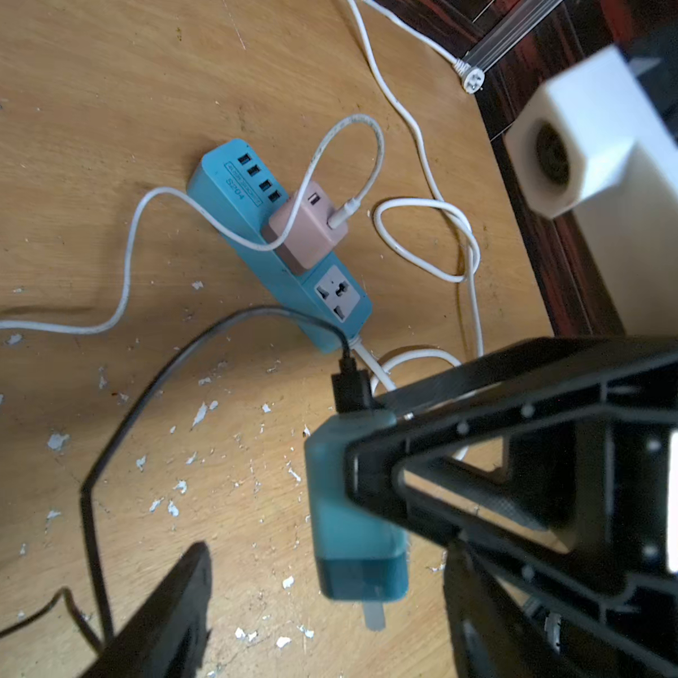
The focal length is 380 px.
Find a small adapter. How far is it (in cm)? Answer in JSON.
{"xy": [312, 241], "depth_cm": 24.2}
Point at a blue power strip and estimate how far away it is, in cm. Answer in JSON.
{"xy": [237, 189], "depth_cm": 26.1}
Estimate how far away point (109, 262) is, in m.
0.228
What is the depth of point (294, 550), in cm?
24.8
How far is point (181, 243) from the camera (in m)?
0.259
